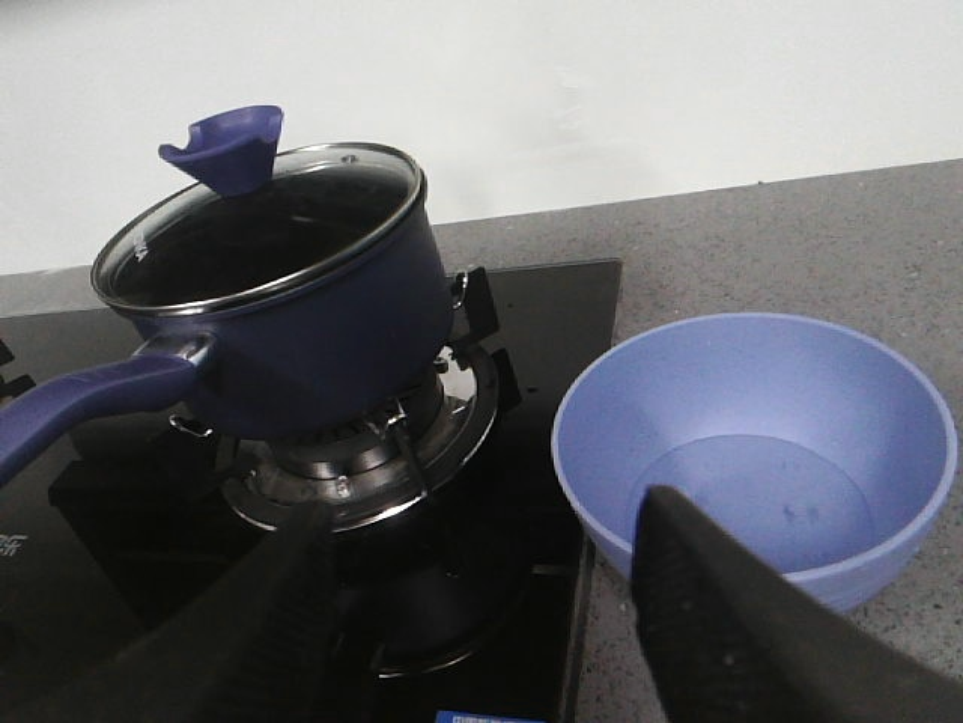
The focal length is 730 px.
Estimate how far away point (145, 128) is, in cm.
66.0
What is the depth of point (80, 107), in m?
0.66
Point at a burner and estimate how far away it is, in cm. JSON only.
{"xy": [372, 466], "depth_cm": 40.8}
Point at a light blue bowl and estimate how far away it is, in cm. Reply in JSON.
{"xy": [810, 440], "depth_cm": 34.2}
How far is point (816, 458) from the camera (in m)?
0.34
